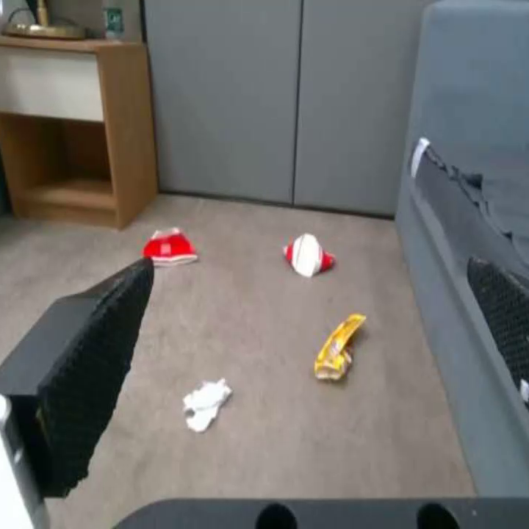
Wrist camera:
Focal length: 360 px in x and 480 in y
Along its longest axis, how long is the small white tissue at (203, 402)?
About 9.8 cm
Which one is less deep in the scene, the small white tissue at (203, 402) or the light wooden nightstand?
The small white tissue
